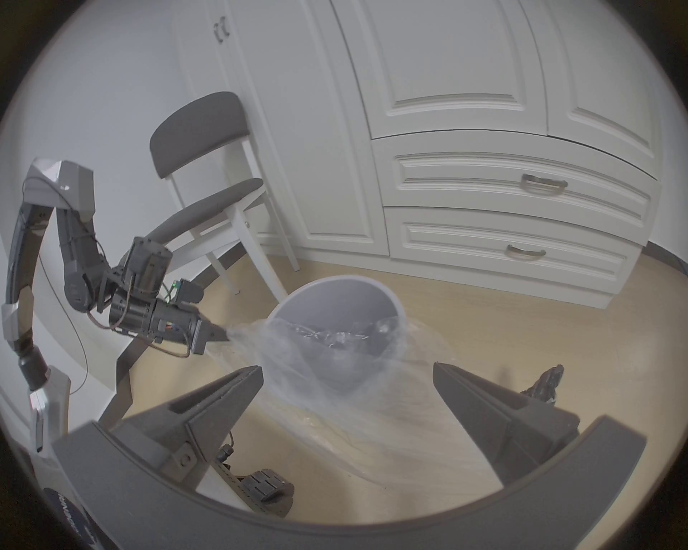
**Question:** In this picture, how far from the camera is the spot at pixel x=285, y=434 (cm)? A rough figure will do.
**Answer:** 34cm.

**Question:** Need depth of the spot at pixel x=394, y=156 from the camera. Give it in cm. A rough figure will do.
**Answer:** 39cm.

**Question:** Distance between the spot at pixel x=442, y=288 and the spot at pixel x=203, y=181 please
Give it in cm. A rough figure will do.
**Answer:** 115cm.

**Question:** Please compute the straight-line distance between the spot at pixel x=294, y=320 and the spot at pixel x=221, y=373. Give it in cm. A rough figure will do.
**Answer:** 43cm.

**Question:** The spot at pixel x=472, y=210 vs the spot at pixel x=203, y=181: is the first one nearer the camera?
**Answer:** Yes.

